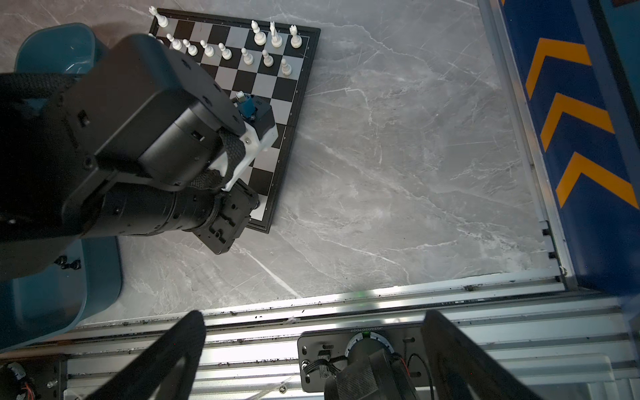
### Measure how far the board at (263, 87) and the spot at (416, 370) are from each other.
390 mm.

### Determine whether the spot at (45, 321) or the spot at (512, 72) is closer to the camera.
The spot at (512, 72).

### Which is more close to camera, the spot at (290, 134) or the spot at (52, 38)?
The spot at (290, 134).

